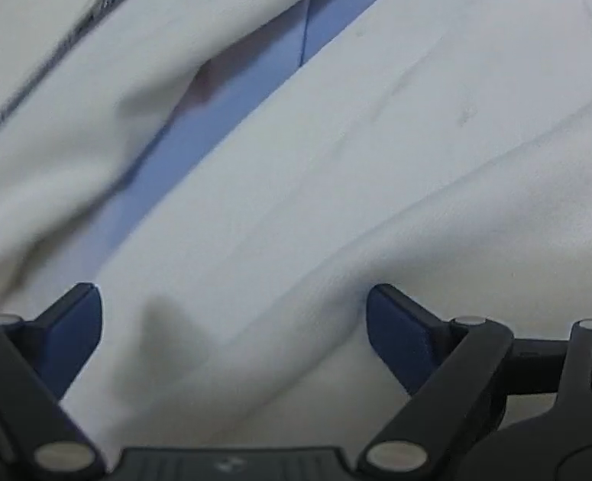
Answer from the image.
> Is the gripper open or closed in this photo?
It is open.
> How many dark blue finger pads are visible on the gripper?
There are two dark blue finger pads visible.
> Give me the depth of the point at x=470, y=20. Measure in inches. Round it. Digits only.
8
> Can you tell me whether the point at x=546, y=134 or the point at x=334, y=17 is closer to the camera?
point at x=546, y=134
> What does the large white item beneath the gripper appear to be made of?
Fabric.
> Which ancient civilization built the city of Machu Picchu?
The Inca civilization.
> dist the point at x=395, y=121 to the point at x=470, y=20 (inches)? Round it. Digits only.
2
> Please report the distance between the lens and the spot seen at x=491, y=114. Measure in inches. Round it. Digits only.
7
